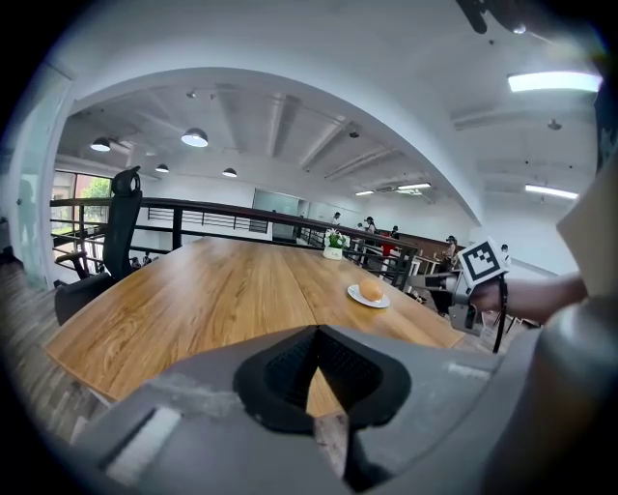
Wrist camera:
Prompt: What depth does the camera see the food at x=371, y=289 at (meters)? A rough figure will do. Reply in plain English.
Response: Along the camera's viewing axis, the food at x=371, y=289 is 0.45 m out.

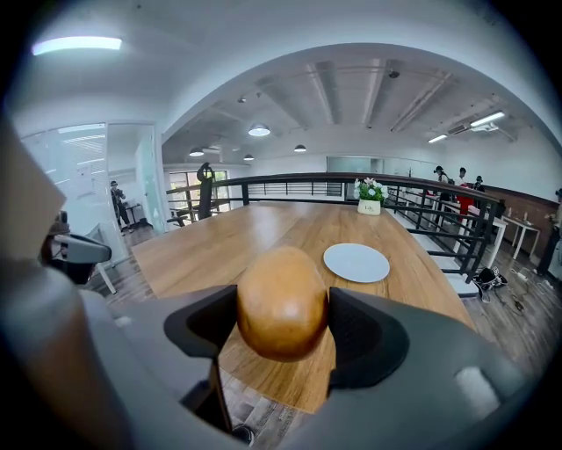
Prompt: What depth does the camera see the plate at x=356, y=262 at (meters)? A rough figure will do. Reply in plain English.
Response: Along the camera's viewing axis, the plate at x=356, y=262 is 0.29 m out.

